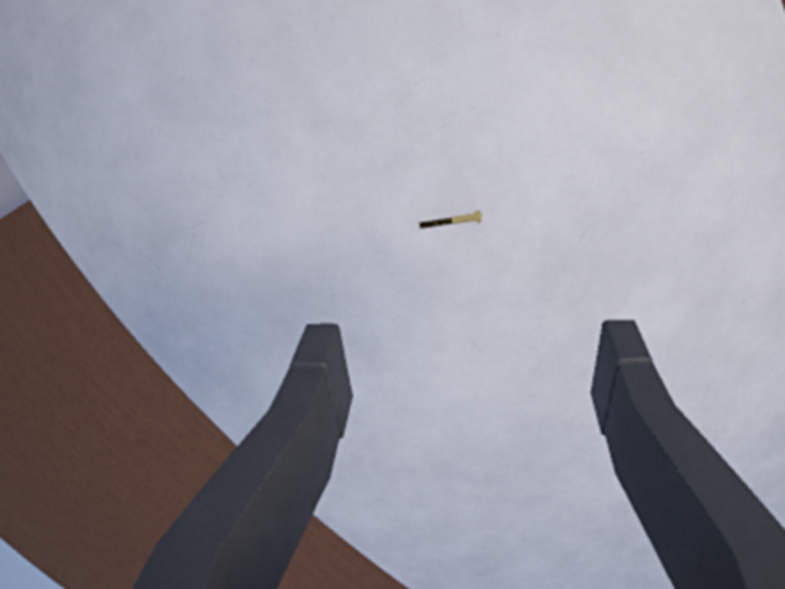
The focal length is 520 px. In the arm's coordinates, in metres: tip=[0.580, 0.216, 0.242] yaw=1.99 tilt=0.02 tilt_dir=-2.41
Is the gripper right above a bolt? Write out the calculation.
Bolt: pixel (451, 220)
Where the gripper would land: (470, 164)
Offset right in the picture ~ -0.011 m
Offset up in the picture ~ -0.032 m
Picture right, in the arm's axes = (cos(yaw), sin(yaw)) = (cos(1.99), sin(1.99)) = (-0.407, 0.913)
Picture up, in the arm's axes = (-sin(yaw), cos(yaw)) = (-0.913, -0.407)
Move = offset right * picture right + offset up * picture up = -0.011 * (-0.407, 0.913) + (-0.032) * (-0.913, -0.407) = (0.034, 0.003) m
Target = tip + move = (0.580, 0.216) + (0.034, 0.003) = (0.614, 0.219) m
Distance to move = sqrt(0.034**2 + 0.003**2) = 0.034 m
Lined up (within 0.02 m)? 0.034 >= 0.02, so no
